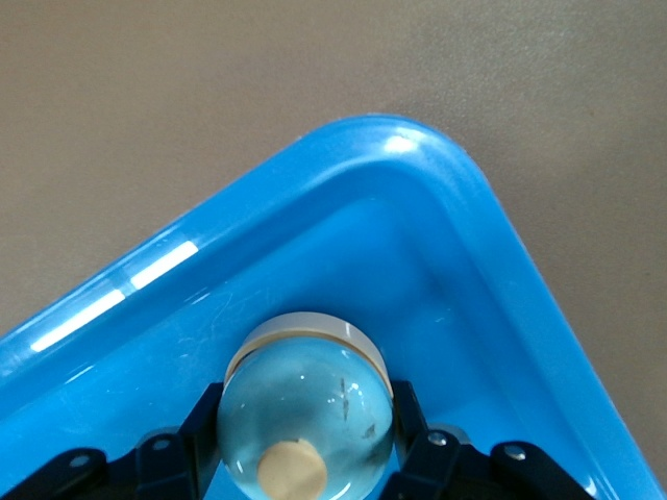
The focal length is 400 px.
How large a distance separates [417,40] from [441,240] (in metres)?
0.071

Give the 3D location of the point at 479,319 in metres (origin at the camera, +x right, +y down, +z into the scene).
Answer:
(0.050, 0.023, 0.139)

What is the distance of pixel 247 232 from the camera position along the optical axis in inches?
4.71

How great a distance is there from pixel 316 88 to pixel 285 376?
0.099 meters

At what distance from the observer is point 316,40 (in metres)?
0.141

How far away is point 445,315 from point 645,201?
0.266ft

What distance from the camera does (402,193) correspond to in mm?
129

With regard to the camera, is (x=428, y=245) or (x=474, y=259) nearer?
(x=474, y=259)

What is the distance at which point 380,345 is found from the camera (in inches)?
6.03

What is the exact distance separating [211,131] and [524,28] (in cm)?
11.5

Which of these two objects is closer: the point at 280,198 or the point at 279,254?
the point at 280,198

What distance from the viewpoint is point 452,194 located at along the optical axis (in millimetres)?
114

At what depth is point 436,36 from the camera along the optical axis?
5.44 inches

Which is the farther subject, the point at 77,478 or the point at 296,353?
the point at 296,353

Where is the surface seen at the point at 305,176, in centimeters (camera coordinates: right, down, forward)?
(-0.8, -2.1, 11.2)

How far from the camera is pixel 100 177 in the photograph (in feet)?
0.504

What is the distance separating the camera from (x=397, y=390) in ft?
0.469

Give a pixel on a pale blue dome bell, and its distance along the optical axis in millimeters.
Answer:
(306, 407), 117 millimeters
